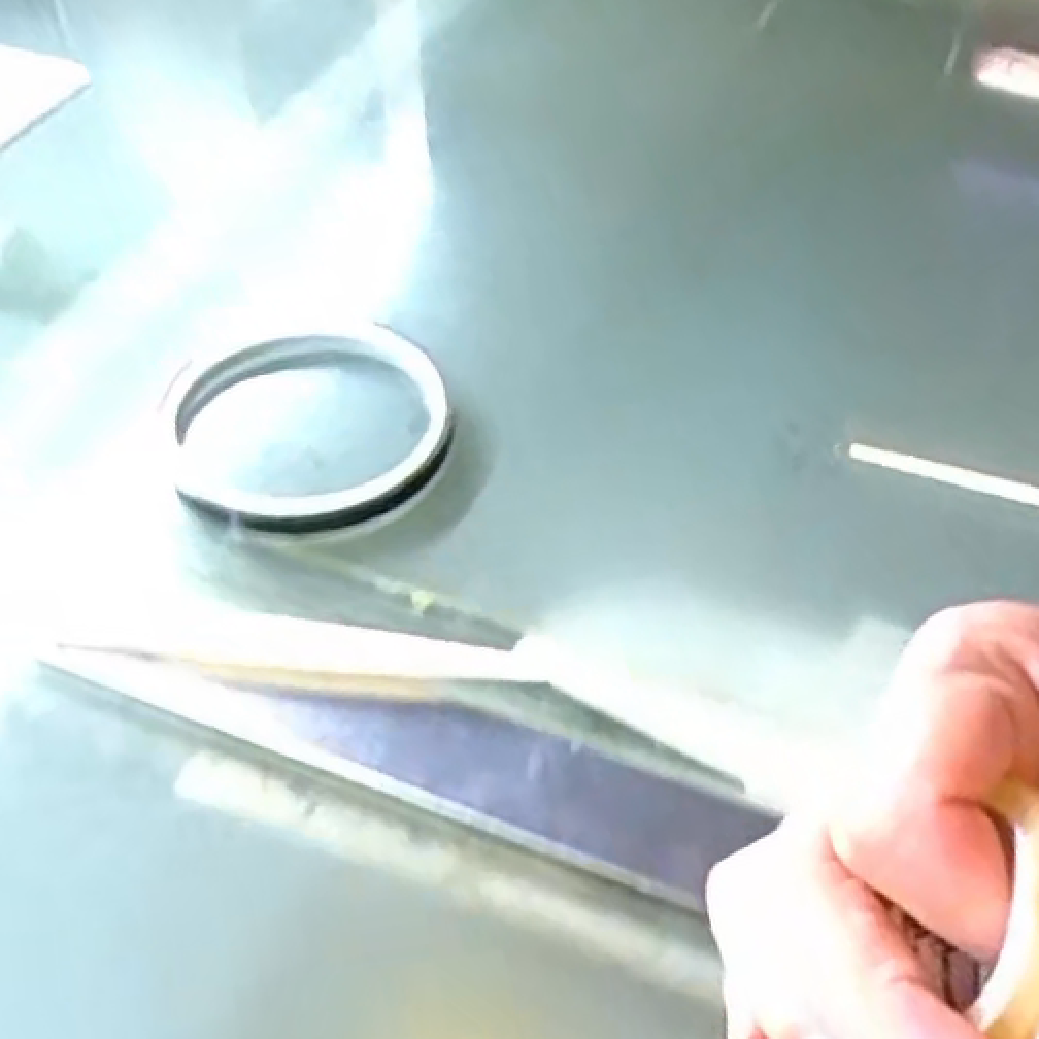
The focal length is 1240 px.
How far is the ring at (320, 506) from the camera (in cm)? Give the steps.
Endpoints: (162, 425), (453, 425)
True size ≈ 8.7 cm
Size in pixels = 453 − 162 = 291 px
Depth = focal length × true size ÷ size in pixels = 1240 × 8.7 ÷ 291 = 37.1 cm
